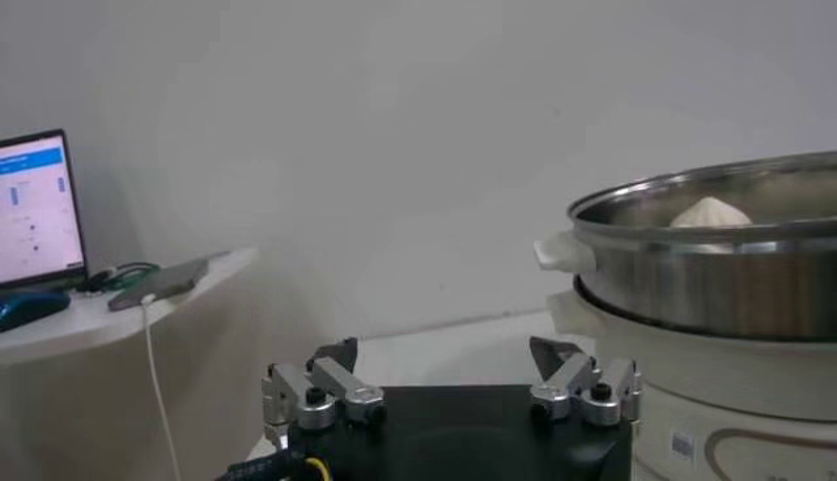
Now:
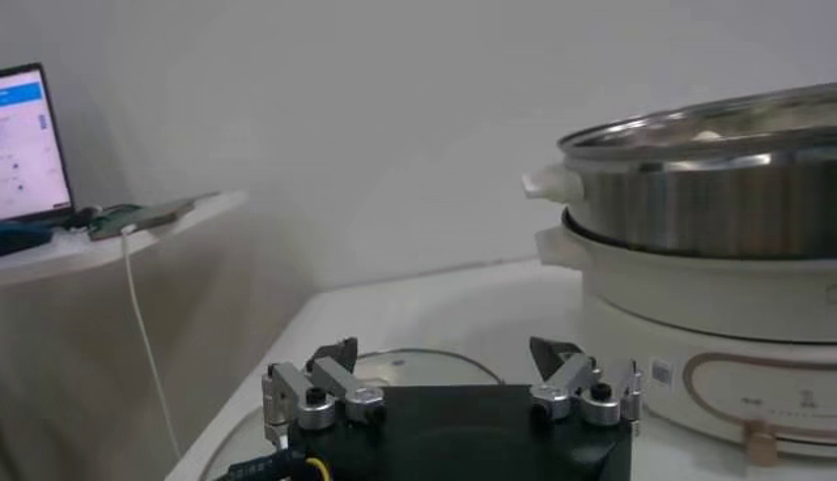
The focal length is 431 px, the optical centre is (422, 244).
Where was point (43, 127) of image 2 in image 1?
[62, 190]
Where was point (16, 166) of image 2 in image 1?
[33, 227]
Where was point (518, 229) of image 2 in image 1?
[525, 280]
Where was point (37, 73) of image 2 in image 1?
[59, 139]
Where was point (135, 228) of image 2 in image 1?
[154, 297]
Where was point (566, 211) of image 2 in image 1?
[578, 277]
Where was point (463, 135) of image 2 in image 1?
[469, 190]
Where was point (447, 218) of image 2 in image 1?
[455, 270]
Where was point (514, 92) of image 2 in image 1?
[517, 148]
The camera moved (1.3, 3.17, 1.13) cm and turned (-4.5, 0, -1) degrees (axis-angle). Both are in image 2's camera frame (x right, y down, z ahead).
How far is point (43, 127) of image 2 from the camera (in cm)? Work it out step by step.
In image 1: (62, 190)
Lens distortion: small
Corrected for the turn = (62, 190) rotated by (4.5, 0, 1) degrees = (58, 149)
Shift in y = 149 − 127 = 22 px
Pixels from centre = 149 − 244 = -95 px
Depth = (focal length × move down − pixels from centre × move ahead) ÷ shift = (431 × 3.17 − (-95) × 1.13) ÷ 22 = (1366.27 − (-107.35)) ÷ 22 = 1473.62 ÷ 22 = 67.0 cm
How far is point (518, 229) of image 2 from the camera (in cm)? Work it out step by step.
In image 1: (525, 280)
Lens distortion: small
Corrected for the turn = (525, 280) rotated by (4.5, 0, 1) degrees = (524, 248)
Shift in y = 248 − 229 = 19 px
Pixels from centre = 248 − 244 = 4 px
Depth = (focal length × move down − pixels from centre × move ahead) ÷ shift = (431 × 3.17 − 4 × 1.13) ÷ 19 = (1366.27 − 4.52) ÷ 19 = 1361.75 ÷ 19 = 71.7 cm
